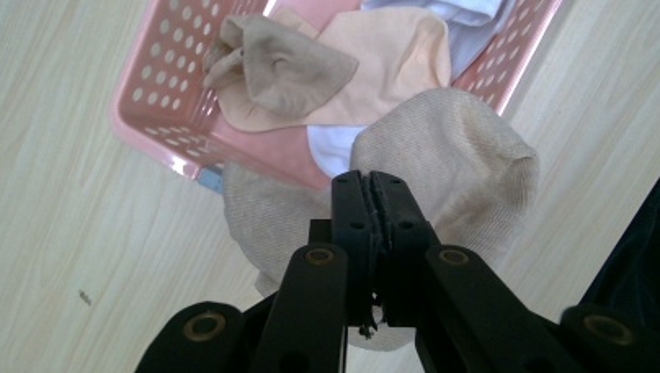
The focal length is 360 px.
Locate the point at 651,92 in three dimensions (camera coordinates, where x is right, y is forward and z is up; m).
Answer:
(0.256, 0.277, 0.075)

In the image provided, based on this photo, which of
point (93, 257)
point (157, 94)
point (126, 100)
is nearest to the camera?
point (126, 100)

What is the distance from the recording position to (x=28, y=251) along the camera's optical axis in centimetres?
31.8

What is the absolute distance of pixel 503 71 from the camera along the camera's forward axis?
21.3 centimetres

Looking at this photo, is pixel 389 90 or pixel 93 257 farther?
pixel 93 257

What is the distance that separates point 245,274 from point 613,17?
36.4 centimetres

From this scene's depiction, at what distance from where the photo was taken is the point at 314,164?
0.953 feet

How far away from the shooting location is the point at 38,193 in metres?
0.311

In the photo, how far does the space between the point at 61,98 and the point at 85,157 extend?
5.3 cm

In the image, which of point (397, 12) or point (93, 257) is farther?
point (93, 257)

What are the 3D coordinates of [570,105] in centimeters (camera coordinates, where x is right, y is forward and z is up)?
(19.4, 28.0, 6.5)

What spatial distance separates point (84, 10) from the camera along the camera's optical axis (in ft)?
0.950

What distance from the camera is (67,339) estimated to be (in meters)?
0.328

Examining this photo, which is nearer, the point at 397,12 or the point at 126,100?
the point at 126,100

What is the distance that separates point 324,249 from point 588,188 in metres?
0.303

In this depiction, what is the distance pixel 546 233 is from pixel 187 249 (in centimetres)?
30.8

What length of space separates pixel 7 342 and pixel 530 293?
1.554ft

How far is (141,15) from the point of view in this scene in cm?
28.8

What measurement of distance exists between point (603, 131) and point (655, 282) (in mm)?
136

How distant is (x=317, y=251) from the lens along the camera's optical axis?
0.247ft

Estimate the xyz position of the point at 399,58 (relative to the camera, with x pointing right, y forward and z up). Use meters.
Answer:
(0.049, 0.251, 0.092)

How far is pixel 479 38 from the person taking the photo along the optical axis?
0.843 ft

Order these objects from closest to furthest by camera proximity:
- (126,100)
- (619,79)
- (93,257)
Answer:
(126,100)
(619,79)
(93,257)
